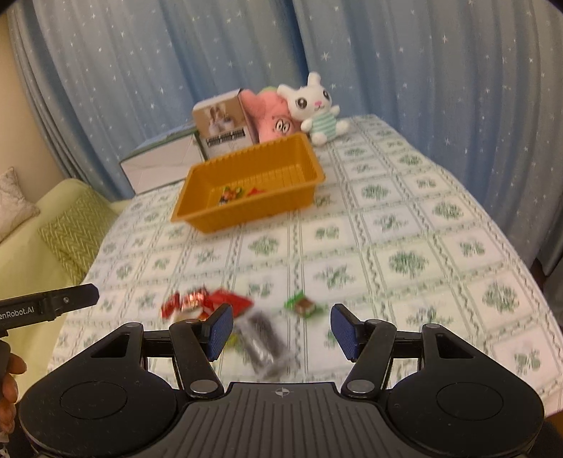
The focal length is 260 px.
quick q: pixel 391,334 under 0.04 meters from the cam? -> nope
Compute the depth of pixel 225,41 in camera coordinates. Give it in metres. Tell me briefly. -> Close to 0.758 meters.
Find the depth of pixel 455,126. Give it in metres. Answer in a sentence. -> That's 0.739 meters.
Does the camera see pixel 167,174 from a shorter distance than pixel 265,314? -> nope
